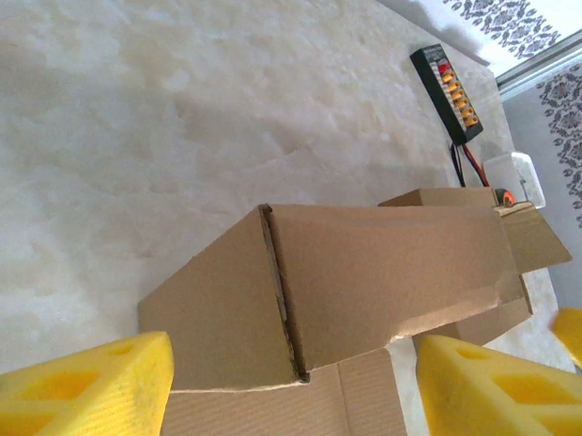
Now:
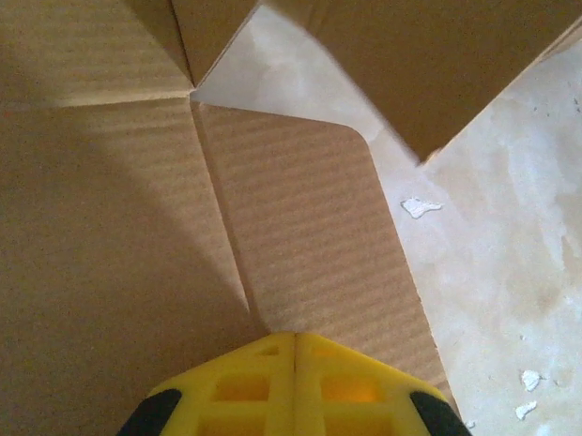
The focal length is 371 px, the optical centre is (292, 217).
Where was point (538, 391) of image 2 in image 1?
out of view
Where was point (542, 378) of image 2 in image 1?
out of view
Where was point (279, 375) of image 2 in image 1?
on the gripper
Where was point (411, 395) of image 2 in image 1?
on the gripper
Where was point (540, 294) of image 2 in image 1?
out of view
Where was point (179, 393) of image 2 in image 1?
on the gripper
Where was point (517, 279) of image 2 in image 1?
out of view
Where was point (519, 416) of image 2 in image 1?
out of view
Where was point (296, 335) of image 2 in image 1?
on the gripper
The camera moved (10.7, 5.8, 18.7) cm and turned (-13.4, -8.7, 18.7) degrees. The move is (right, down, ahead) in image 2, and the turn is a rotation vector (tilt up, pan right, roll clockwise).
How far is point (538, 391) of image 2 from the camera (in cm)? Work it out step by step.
Match in image 1: out of view, so can't triangulate
Depth ≈ 12.7 cm
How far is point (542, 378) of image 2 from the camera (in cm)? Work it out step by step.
Match in image 1: out of view, so can't triangulate
Depth ≈ 12.9 cm
